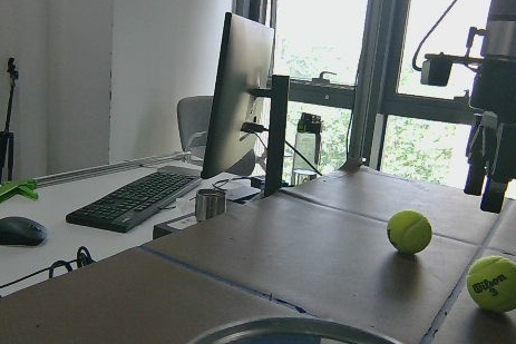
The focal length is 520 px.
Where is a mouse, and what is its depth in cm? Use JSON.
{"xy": [13, 229], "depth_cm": 96.1}
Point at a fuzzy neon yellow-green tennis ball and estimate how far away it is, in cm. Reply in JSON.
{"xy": [497, 283], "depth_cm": 61.0}
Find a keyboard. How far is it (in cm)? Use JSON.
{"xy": [125, 207], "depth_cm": 115.7}
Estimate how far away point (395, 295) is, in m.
0.657
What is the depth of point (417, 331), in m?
0.575
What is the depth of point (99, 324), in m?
0.535
